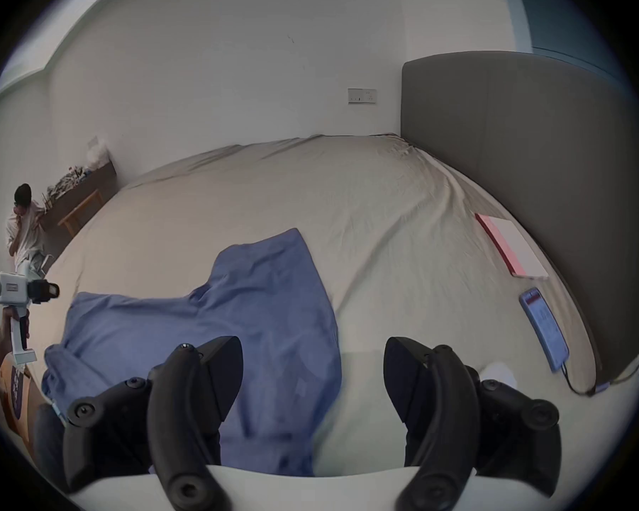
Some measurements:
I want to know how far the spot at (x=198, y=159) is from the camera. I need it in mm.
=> About 981 mm
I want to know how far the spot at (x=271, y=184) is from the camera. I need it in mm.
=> About 585 mm
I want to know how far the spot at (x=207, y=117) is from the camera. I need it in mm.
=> About 946 mm
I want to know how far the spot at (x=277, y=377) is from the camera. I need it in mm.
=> About 193 mm
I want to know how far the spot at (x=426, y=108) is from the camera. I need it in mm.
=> About 713 mm
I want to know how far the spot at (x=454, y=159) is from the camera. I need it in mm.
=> About 634 mm
